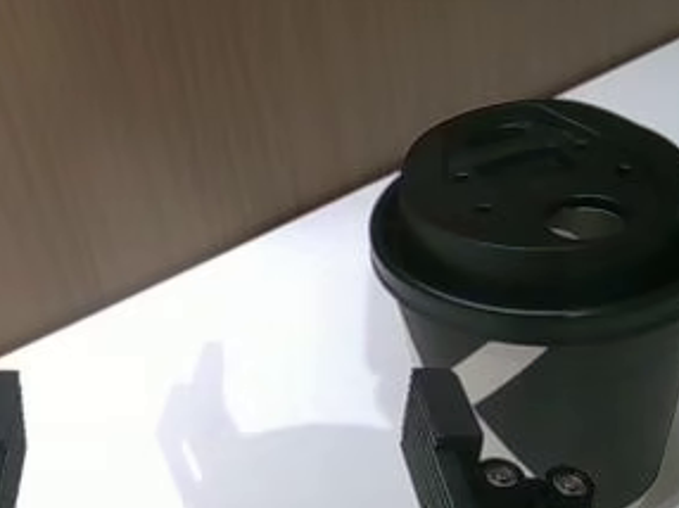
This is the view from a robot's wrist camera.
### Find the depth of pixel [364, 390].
356 mm.

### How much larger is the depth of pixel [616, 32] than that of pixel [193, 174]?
127 mm.

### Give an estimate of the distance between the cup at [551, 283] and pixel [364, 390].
146 mm.

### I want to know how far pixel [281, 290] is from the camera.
411 mm.

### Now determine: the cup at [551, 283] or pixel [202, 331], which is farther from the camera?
Pixel [202, 331].

